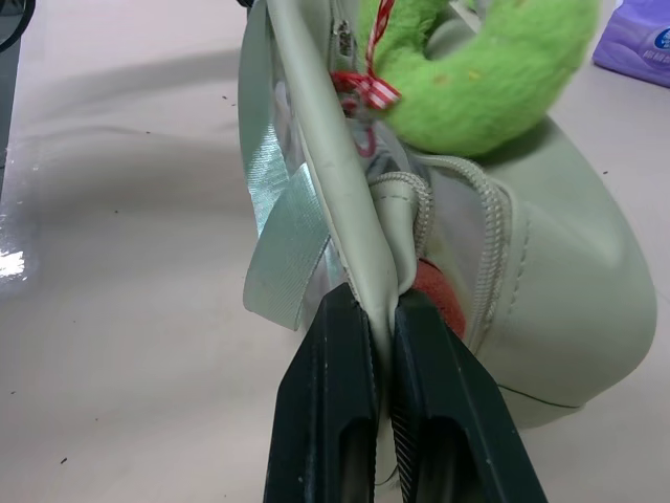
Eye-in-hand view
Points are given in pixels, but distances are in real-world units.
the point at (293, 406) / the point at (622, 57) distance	51.4 cm
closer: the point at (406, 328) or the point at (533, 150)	the point at (406, 328)
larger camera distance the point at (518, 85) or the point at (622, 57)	the point at (622, 57)
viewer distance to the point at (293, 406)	6.3 cm
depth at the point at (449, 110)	10.7 cm
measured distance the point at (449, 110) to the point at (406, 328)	6.3 cm
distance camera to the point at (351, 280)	8.0 cm
